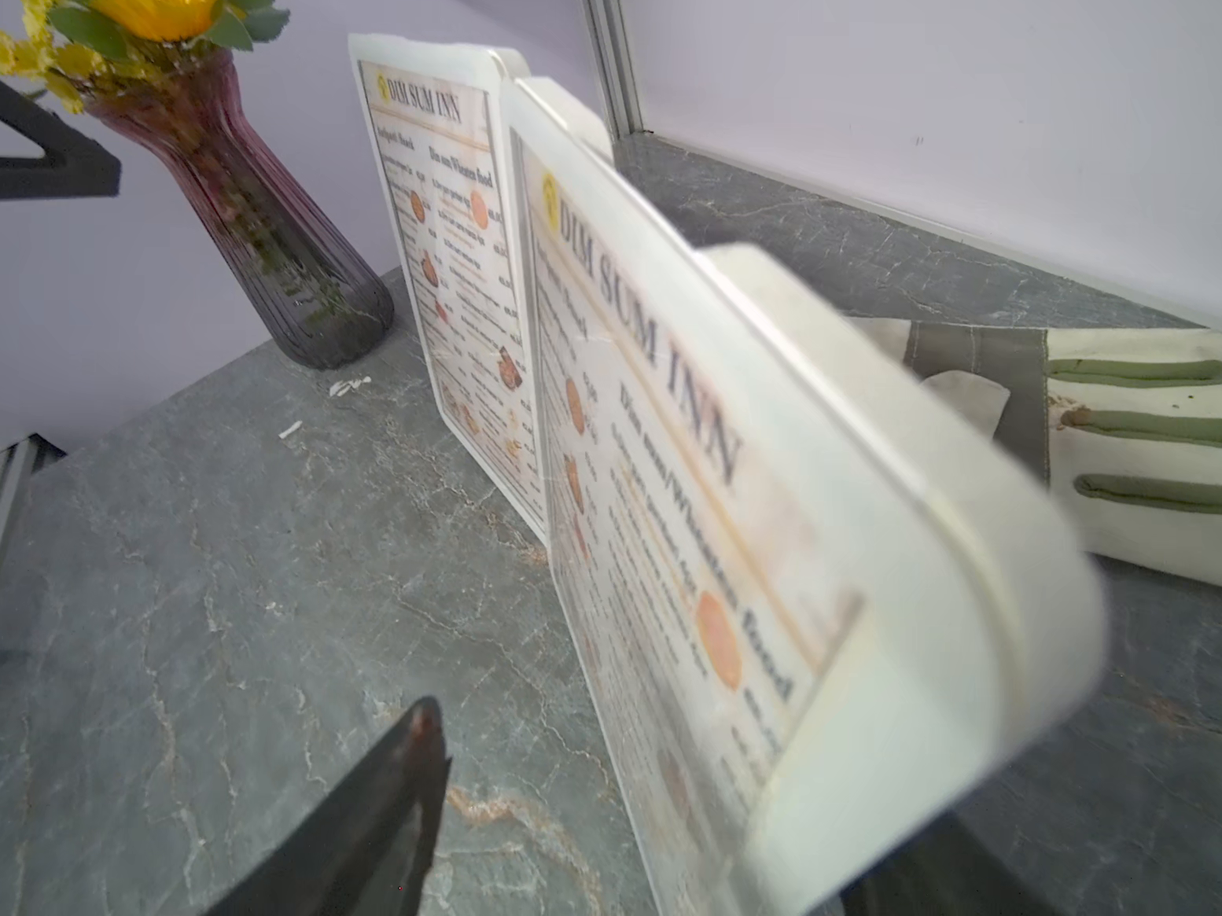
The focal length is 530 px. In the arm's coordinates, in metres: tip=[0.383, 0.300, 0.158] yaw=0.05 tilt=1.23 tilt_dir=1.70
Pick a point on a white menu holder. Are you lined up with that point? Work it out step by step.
White menu holder: pixel (814, 737)
Spot straight below the gripper: (715, 857)
Offset right in the picture ~ 0.029 m
Offset up in the picture ~ -0.010 m (as if seen from straight overhead; perspective puts the point's pixel above the landing spot)
Picture right, in the arm's axes = (cos(yaw), sin(yaw)) = (cos(0.05), sin(0.05)) = (0.999, 0.050)
Picture up, in the arm's axes = (-sin(yaw), cos(yaw)) = (-0.050, 0.999)
Move = offset right * picture right + offset up * picture up = 0.029 * (0.999, 0.050) + (-0.010) * (-0.050, 0.999) = (0.029, -0.009) m
Goal = tip + move = (0.383, 0.300) + (0.029, -0.009) = (0.412, 0.291) m
Distance to move = sqrt(0.029**2 + (-0.009)**2) = 0.030 m
Lined up (within 0.02 m)? 0.030 >= 0.02, so no
